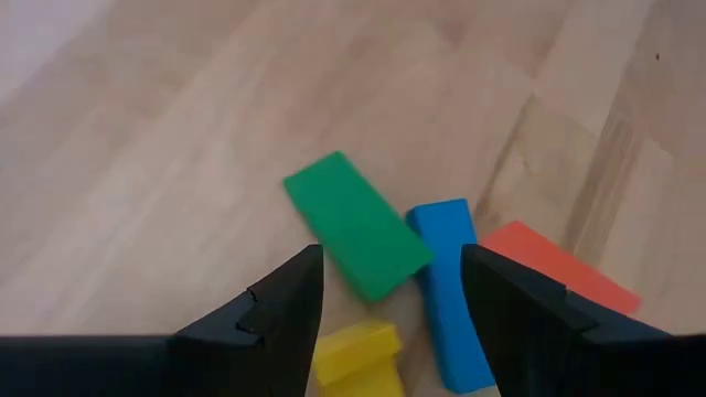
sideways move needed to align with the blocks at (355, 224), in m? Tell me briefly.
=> 0.010 m left, approximately.
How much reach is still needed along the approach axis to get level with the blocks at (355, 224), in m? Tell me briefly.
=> 0.032 m in the pointing direction.
